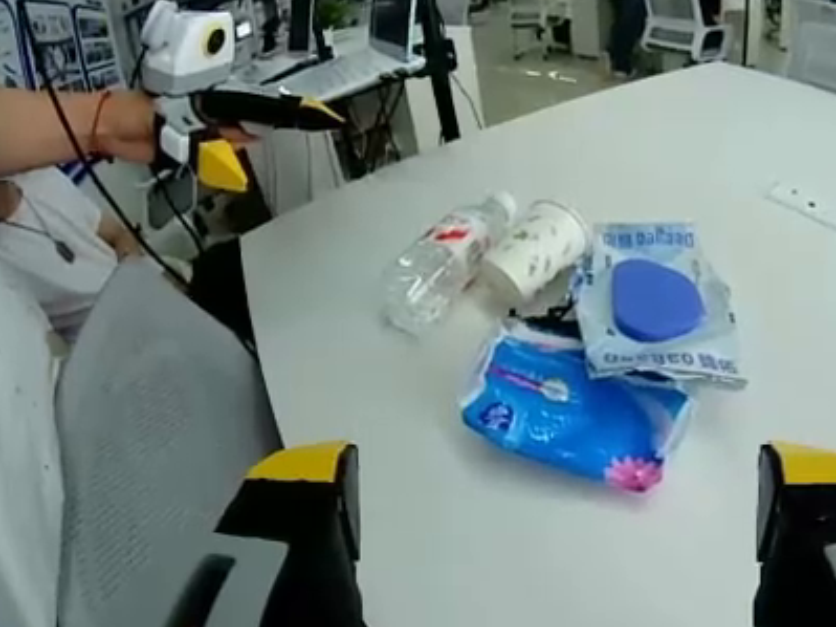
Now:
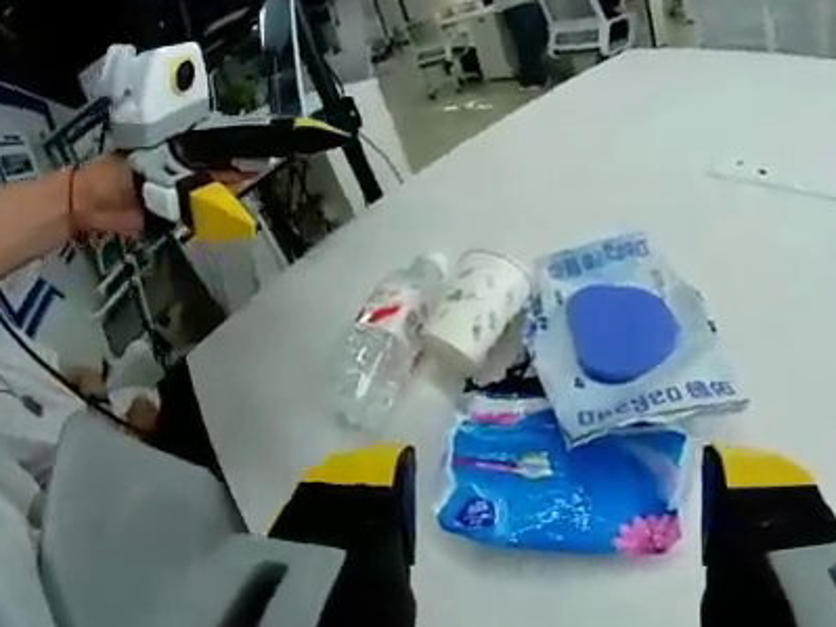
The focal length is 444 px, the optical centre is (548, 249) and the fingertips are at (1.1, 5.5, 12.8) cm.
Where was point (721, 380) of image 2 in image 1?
[729, 360]
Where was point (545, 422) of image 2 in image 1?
[575, 357]
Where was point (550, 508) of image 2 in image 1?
[559, 428]
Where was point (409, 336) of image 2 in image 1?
[469, 261]
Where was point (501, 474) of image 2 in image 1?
[526, 390]
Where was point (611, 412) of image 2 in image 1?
[632, 358]
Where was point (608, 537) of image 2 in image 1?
[601, 466]
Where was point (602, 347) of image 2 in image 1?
[636, 309]
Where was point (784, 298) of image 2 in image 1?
[800, 314]
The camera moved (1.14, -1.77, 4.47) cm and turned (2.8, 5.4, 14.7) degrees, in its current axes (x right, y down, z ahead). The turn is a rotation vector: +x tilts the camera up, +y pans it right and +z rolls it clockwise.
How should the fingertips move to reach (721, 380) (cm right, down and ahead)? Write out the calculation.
Match in image 1: (729, 360)
Lens distortion: too large to triangulate
Depth ≈ 22.9 cm
Right of the camera ≈ 9.8 cm
Down from the camera ≈ 7.4 cm
Offset = (right, down, depth) - fingertips = (9.8, 7.4, 22.9) - (1.1, 5.5, 12.8) = (8.7, 1.9, 10.1) cm
Between the fingers? no
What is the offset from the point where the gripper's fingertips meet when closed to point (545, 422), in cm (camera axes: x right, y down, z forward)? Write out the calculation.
Match in image 1: (575, 357)
Lens distortion: too large to triangulate
Depth ≈ 24.3 cm
Right of the camera ≈ -0.2 cm
Down from the camera ≈ 10.0 cm
Offset = (right, down, depth) - fingertips = (-0.2, 10.0, 24.3) - (1.1, 5.5, 12.8) = (-1.3, 4.5, 11.5) cm
Between the fingers? no
